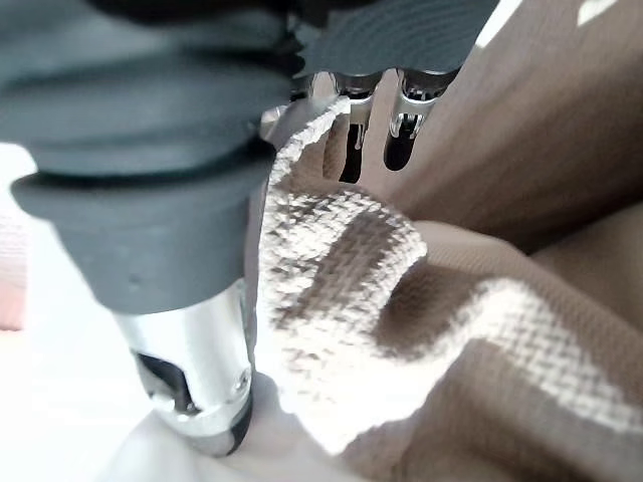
Operator: Camera distance of point (162, 284)? Reply in plain English.
Robot: The distance between the camera and point (162, 284) comes out to 0.062 metres.
Operator: How far does point (263, 74) lie from the point of view of this shot? Reply in plain English.
Robot: The camera depth at point (263, 74) is 0.054 metres.
Operator: What is the depth value of point (165, 293)? Reply in plain English.
Robot: Looking through the camera, point (165, 293) is about 0.064 metres away.
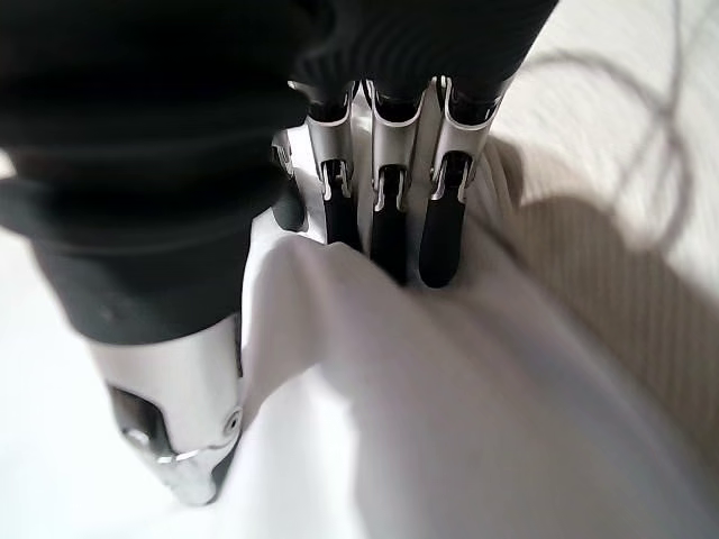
Operator: Camera distance of point (683, 503)? Reply in plain English.
Robot: The distance between the camera and point (683, 503) comes out to 0.099 metres.
Operator: How far does point (218, 134) lie from the point of view of this shot? Reply in plain English.
Robot: The camera depth at point (218, 134) is 0.051 metres.
Operator: What is the depth value of point (658, 431)? Reply in plain English.
Robot: Looking through the camera, point (658, 431) is about 0.109 metres away.
